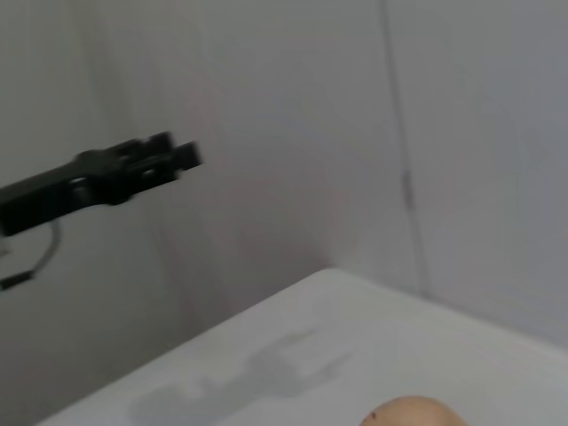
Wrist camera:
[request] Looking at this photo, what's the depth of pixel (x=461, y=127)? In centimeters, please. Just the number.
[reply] 52.1
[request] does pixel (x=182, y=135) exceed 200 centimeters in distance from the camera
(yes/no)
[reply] no
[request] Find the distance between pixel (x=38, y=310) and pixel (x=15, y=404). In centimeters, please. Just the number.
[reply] 22.8
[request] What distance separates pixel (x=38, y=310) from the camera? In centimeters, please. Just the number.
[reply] 122.6
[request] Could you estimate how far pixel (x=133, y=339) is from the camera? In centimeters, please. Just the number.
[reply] 136.1
